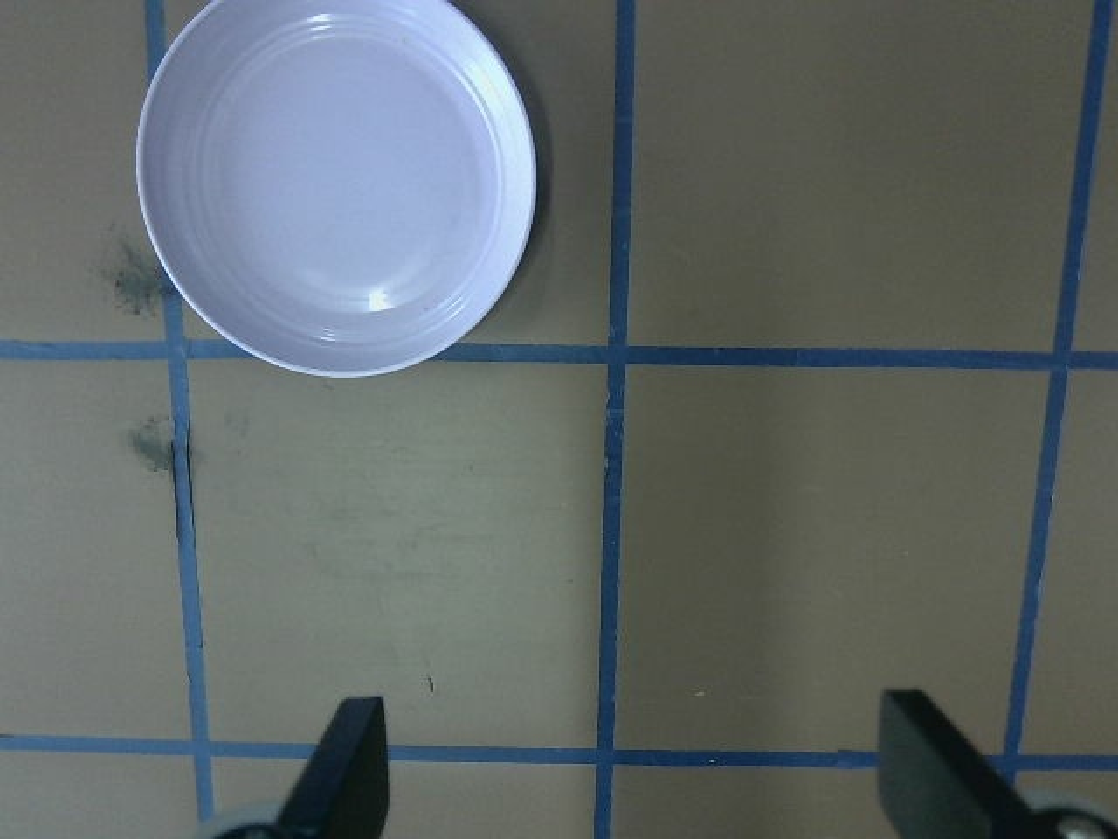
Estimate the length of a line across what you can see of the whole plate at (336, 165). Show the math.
Actual size ~ 19.7 cm
Opposite edges: (138, 187), (533, 187)
Apparent size = 533 - 138 = 395 px
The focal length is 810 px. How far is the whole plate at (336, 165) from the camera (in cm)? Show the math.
Distance from the camera = focal length * actual size / apparent size = 810 * 19.7 / 395 = 40.4 cm
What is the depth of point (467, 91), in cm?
40.9
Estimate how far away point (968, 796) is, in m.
0.112
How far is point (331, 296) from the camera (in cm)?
43.0
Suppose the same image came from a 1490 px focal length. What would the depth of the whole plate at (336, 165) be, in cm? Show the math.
Distance from the camera = focal length * actual size / apparent size = 1490 * 19.7 / 395 = 74.3 cm
